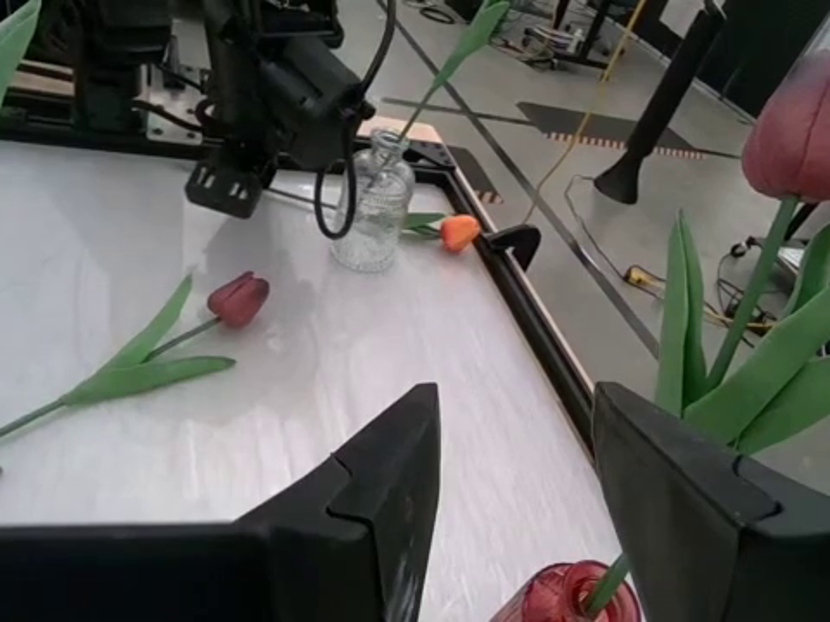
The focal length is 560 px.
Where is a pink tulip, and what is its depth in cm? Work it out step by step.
Location: (808, 147)
Endpoints: (803, 197), (814, 54)
Span in the image = sqrt((814 - 803)^2 + (197 - 54)^2) = 143 px
Real span: about 4.1 cm
Depth = focal length * real span / span in the image = 560 * 4.1 / 143 = 16.1 cm
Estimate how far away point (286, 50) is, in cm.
41.2
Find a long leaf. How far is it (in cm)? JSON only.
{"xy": [723, 413], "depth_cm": 18.8}
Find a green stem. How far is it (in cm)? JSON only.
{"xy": [789, 204], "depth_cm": 17.0}
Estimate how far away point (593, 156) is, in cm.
347.8
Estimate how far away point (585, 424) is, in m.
0.481
